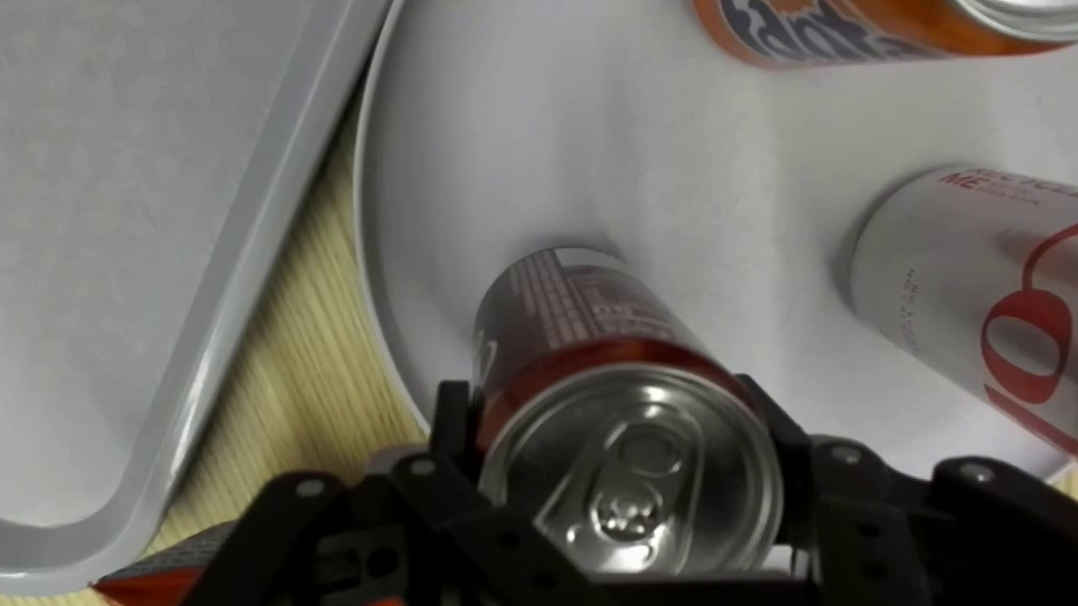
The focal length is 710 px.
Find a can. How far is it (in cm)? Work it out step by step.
Position in the image: (623, 439)
Opposite edges: (480, 413), (755, 408)
Size in pixels = √((755 - 480)² + (413 - 408)²) = 275 px
Real size ≈ 5.2 cm
Depth = focal length × real size / size in pixels = 710 × 5.2 / 275 = 13.4 cm
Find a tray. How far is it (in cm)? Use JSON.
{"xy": [567, 127], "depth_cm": 21.0}
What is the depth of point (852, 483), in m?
0.116
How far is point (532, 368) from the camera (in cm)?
13.9
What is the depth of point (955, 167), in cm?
20.8
